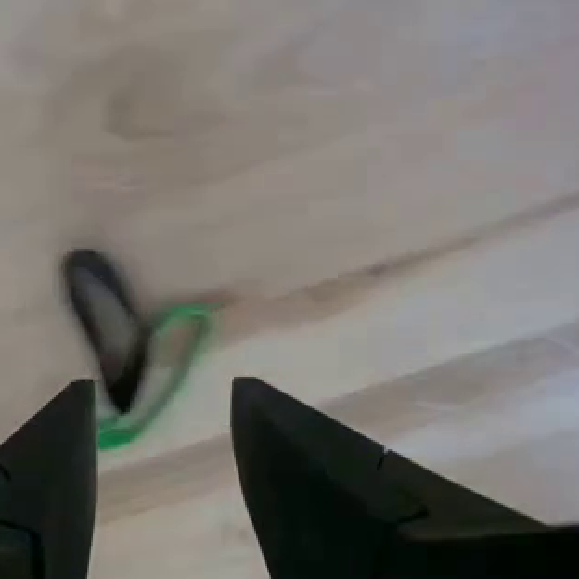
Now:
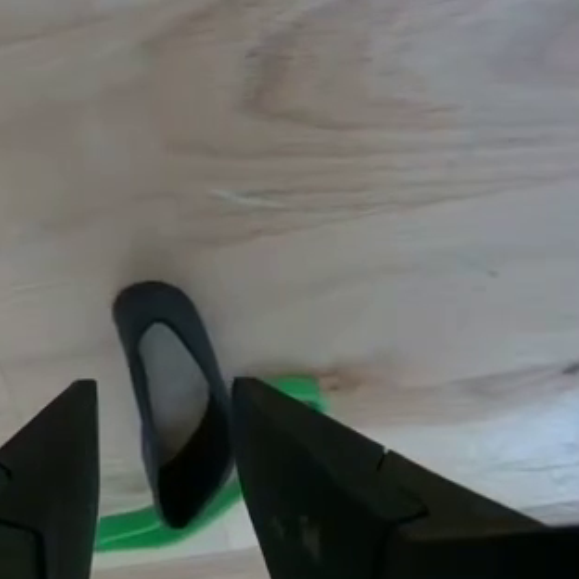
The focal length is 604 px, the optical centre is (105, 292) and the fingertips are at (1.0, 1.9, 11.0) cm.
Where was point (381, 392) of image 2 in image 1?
[254, 304]
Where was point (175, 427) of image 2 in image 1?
[116, 355]
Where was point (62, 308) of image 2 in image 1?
[26, 276]
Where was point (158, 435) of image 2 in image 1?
[106, 363]
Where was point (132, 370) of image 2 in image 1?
[81, 314]
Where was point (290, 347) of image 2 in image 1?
[186, 281]
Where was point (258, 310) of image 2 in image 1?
[157, 257]
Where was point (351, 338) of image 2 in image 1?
[222, 267]
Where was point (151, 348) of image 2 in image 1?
[92, 297]
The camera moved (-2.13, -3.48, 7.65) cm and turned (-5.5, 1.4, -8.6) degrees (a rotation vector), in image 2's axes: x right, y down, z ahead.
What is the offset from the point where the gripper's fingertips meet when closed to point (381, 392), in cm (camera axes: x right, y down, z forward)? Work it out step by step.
Match in image 1: (254, 304)
Lens distortion: small
Without the rotation = (254, 304) rotated by (5.5, -1.4, 8.6) degrees = (239, 267)
Parallax in x = 239 - 381 = -142 px
Pixels from centre = 239 - 105 = 134 px
Depth = (focal length × move right - pixels from centre × move ahead) / parallax = (604 × (-2.13) - 134 × 7.65) / (-142) = (-1286.52 - 1025.1) / (-142) = -2311.62 / (-142) = 16.3 cm
Right of the camera = (x - centre x) × depth / focal length = (381 - 105) × 16.3 / 604 = 7.4 cm
Down from the camera = (y - centre y) × depth / focal length = (392 - 292) × 16.3 / 604 = 2.7 cm
Offset = (right, down, depth) - fingertips = (7.4, 2.7, 16.3) - (1.0, 1.9, 11.0) = (6.4, 0.8, 5.3) cm
Between the fingers? no
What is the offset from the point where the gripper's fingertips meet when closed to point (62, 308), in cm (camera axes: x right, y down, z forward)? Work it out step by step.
Match in image 1: (26, 276)
Lens distortion: small
Without the rotation = (26, 276) rotated by (5.5, -1.4, 8.6) degrees = (18, 205)
Parallax in y = 205 - 308 = -103 px
Pixels from centre = 205 - 292 = -87 px
Depth = (focal length × move down - pixels from centre × move ahead) / parallax = (604 × (-3.48) - (-87) × 7.65) / (-103) = (-2101.92 - (-665.55)) / (-103) = -1436.37 / (-103) = 13.9 cm
Right of the camera = (x - centre x) × depth / focal length = (62 - 105) × 13.9 / 604 = -1.0 cm
Down from the camera = (y - centre y) × depth / focal length = (308 - 292) × 13.9 / 604 = 0.4 cm
Offset = (right, down, depth) - fingertips = (-1.0, 0.4, 13.9) - (1.0, 1.9, 11.0) = (-2.0, -1.5, 2.9) cm
Between the fingers? no
